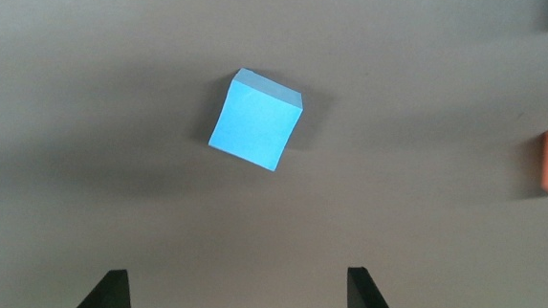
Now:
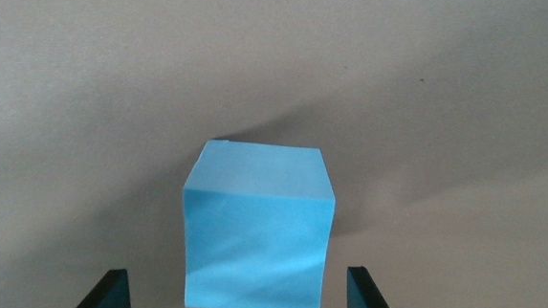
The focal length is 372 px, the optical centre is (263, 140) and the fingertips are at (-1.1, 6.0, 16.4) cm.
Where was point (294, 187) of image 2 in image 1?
[284, 97]
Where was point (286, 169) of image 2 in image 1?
[282, 92]
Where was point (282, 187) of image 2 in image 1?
[278, 96]
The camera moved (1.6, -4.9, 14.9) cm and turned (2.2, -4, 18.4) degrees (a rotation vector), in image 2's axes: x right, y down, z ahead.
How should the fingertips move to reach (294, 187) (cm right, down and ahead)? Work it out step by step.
Same point in image 1: (284, 97)
Lens distortion: small
Corrected for the turn = (284, 97) rotated by (-2.2, 4, -18.4) degrees = (297, 102)
Shift in y = 102 − 187 = -85 px
Pixels from centre = 102 − 140 = -38 px
Depth = (focal length × move down − pixels from centre × move ahead) ÷ shift = (372 × (-4.9) − (-38) × 14.9) ÷ (-85) = (-1822.8 − (-566.2)) ÷ (-85) = -1256.6 ÷ (-85) = 14.8 cm
Right of the camera = (x − centre x) × depth ÷ focal length = (294 − 263) × 14.8 ÷ 372 = 1.2 cm
Down from the camera = (y − centre y) × depth ÷ focal length = (187 − 140) × 14.8 ÷ 372 = 1.9 cm
From the fingertips = (right, down, depth) − fingertips = (1.2, 1.9, 14.8) − (-1.1, 6.0, 16.4) = (2.3, -4.1, -1.6) cm
Between the fingers? no
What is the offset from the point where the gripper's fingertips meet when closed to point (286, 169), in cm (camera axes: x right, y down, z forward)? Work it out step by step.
Same point in image 1: (282, 92)
Lens distortion: small
Corrected for the turn = (282, 92) rotated by (-2.2, 4, -18.4) degrees = (294, 98)
Shift in y = 98 − 169 = -71 px
Pixels from centre = 98 − 140 = -42 px
Depth = (focal length × move down − pixels from centre × move ahead) ÷ shift = (372 × (-4.9) − (-42) × 14.9) ÷ (-71) = (-1822.8 − (-625.8)) ÷ (-71) = -1197 ÷ (-71) = 16.9 cm
Right of the camera = (x − centre x) × depth ÷ focal length = (286 − 263) × 16.9 ÷ 372 = 1.0 cm
Down from the camera = (y − centre y) × depth ÷ focal length = (169 − 140) × 16.9 ÷ 372 = 1.3 cm
From the fingertips = (right, down, depth) − fingertips = (1.0, 1.3, 16.9) − (-1.1, 6.0, 16.4) = (2.1, -4.7, 0.5) cm
Between the fingers? no
